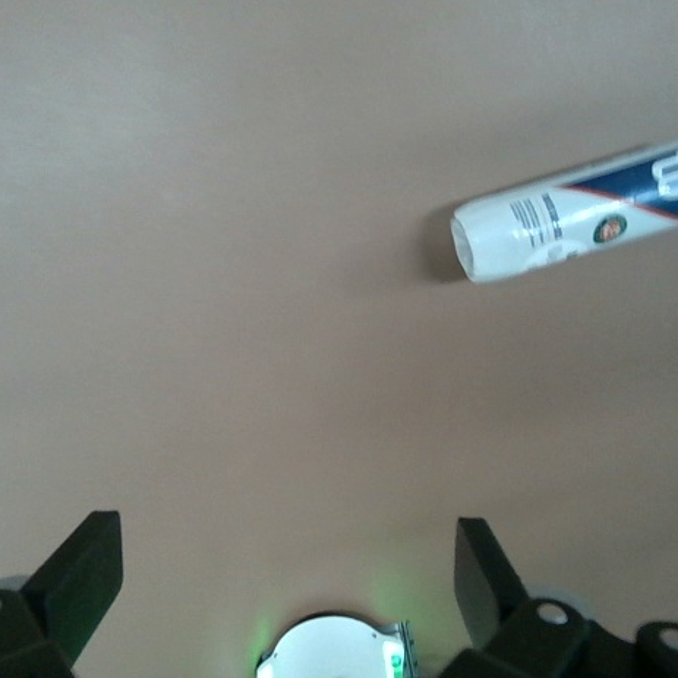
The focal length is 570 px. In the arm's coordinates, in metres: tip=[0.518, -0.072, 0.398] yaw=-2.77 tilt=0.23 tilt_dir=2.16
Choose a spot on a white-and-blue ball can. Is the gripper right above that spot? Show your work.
White-and-blue ball can: pixel (586, 210)
Where the gripper would land: (292, 269)
Offset right in the picture ≈ 0.250 m
Offset up in the picture ≈ 0.057 m
Picture right, in the arm's axes = (cos(yaw), sin(yaw)) = (cos(-2.77), sin(-2.77)) = (-0.932, -0.363)
Picture up, in the arm's axes = (-sin(yaw), cos(yaw)) = (0.363, -0.932)
Move = offset right × picture right + offset up × picture up = 0.250 × (-0.932, -0.363) + 0.057 × (0.363, -0.932) = (-0.212, -0.144) m
Goal = tip + move = (0.518, -0.072) + (-0.212, -0.144) = (0.306, -0.216) m
Length of the move = √((-0.212)² + (-0.144)²) = 0.256 m
Lined up (within 0.02 m)? 0.256 ≥ 0.02, so no
